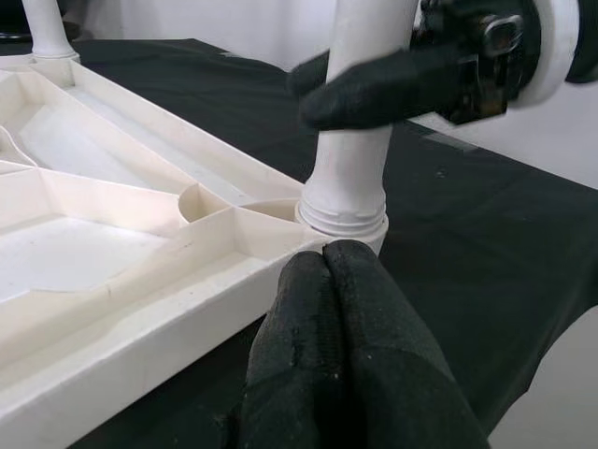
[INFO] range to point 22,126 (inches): 13
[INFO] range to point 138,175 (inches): 11
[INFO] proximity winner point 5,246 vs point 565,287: point 5,246
